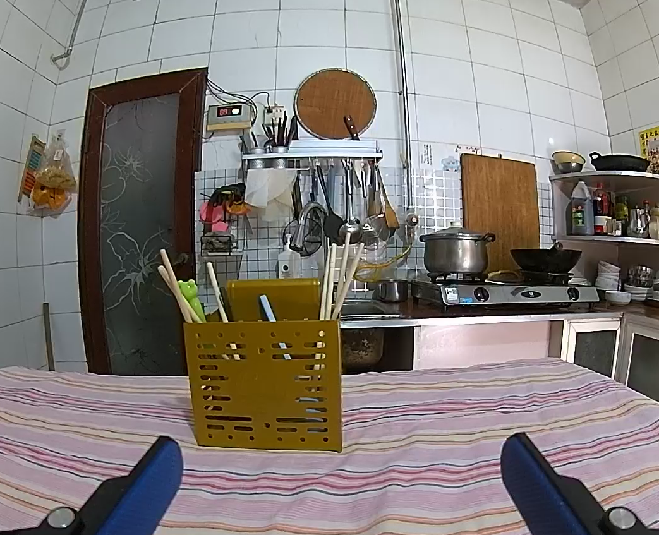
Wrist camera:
Q: What's the z-distance of the wok at x=547, y=259 from the camera? (Unit: feet) Return JSON.
A: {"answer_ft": 4}
Q: In this image, which is closer: the spot at x=23, y=358 or the green-topped utensil at x=190, y=294? Return JSON.
A: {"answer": "green-topped utensil at x=190, y=294"}
Q: How far off is the green-topped utensil at x=190, y=294 from the pot at x=455, y=249? (Unit: feet) Return JSON.
A: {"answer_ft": 4}
Q: Could you estimate how far the pot at x=455, y=249 is from the camera? (Unit: feet) Return JSON.
A: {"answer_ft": 4}
Q: Which is farther away in this picture, the spot at x=42, y=323 or the spot at x=308, y=416? Return JSON.
A: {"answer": "spot at x=42, y=323"}
Q: Depth of the spot at x=304, y=263 from the viewer? (Unit: feet) Return JSON.
A: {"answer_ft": 5}
